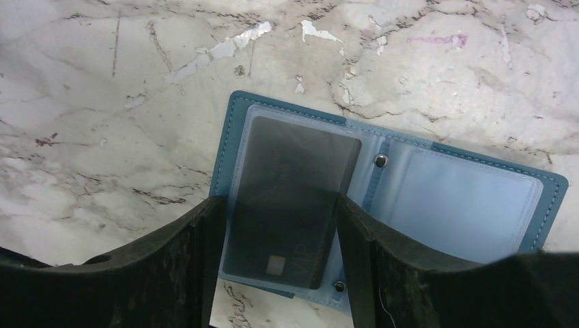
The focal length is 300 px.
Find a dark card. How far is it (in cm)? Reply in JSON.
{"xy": [300, 157], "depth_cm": 15.0}
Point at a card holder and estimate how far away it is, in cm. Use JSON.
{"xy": [471, 203], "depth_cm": 14.6}
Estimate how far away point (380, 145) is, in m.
0.15
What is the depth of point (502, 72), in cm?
13.6
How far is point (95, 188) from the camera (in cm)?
16.6
